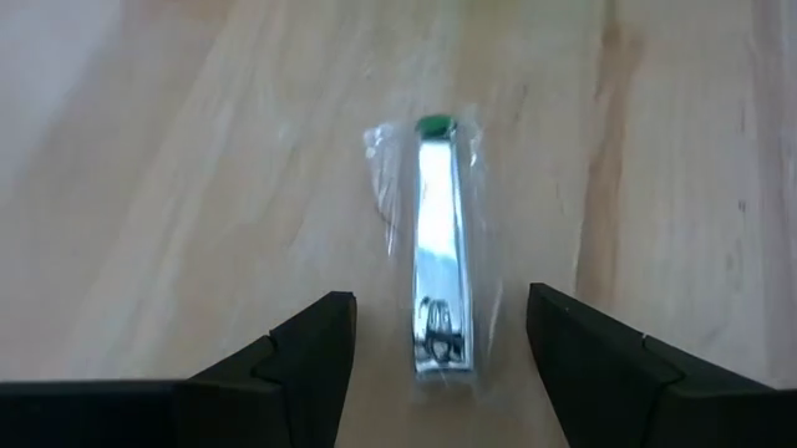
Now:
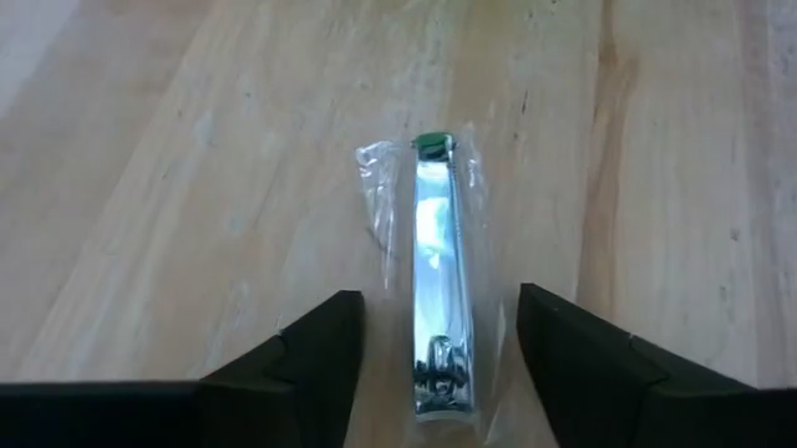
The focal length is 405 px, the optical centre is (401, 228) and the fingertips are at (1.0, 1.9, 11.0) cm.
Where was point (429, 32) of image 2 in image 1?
[435, 21]
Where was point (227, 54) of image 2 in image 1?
[245, 53]
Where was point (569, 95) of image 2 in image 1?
[571, 75]
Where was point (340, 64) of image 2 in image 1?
[349, 56]
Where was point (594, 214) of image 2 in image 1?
[596, 189]
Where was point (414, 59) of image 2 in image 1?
[420, 47]
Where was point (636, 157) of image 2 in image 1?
[641, 133]
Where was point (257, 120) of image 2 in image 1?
[271, 112]
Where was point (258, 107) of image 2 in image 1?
[273, 101]
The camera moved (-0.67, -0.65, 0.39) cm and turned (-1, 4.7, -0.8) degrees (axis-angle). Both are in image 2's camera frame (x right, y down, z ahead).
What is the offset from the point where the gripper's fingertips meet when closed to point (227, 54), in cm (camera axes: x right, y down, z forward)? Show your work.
Match in image 1: (245, 53)
Lens distortion: small
Corrected for the turn = (245, 53) rotated by (1, -4.7, 0.8) degrees = (207, 36)
Parallax in x = 207 - 227 = -20 px
Pixels from centre = 207 - 401 = -194 px
Depth = (focal length * move right - pixels from centre * move ahead) / parallax = (405 * (-0.67) - (-194) * 0.39) / (-20) = (-271.35 - (-75.66)) / (-20) = -195.69 / (-20) = 9.8 cm
Right of the camera = (x - centre x) * depth / focal length = (227 - 401) * 9.8 / 405 = -4.2 cm
Down from the camera = (y - centre y) * depth / focal length = (54 - 228) * 9.8 / 405 = -4.2 cm
Offset = (right, down, depth) - fingertips = (-4.2, -4.2, 9.8) - (1.0, 1.9, 11.0) = (-5.2, -6.1, -1.2) cm
Would the fingertips close on that exact spot? no
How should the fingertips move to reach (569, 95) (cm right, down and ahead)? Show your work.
Match in image 1: (571, 75)
Lens distortion: small
Corrected for the turn = (571, 75) rotated by (1, -4.7, 0.8) degrees = (536, 74)
Parallax in x = 536 - 569 = -33 px
Pixels from centre = 536 - 401 = 135 px
Depth = (focal length * move right - pixels from centre * move ahead) / parallax = (405 * (-0.67) - 135 * 0.39) / (-33) = (-271.35 - 52.65) / (-33) = -324 / (-33) = 9.8 cm
Right of the camera = (x - centre x) * depth / focal length = (569 - 401) * 9.8 / 405 = 4.1 cm
Down from the camera = (y - centre y) * depth / focal length = (95 - 228) * 9.8 / 405 = -3.2 cm
Offset = (right, down, depth) - fingertips = (4.1, -3.2, 9.8) - (1.0, 1.9, 11.0) = (3.1, -5.1, -1.2) cm
Would the fingertips close on that exact spot? no
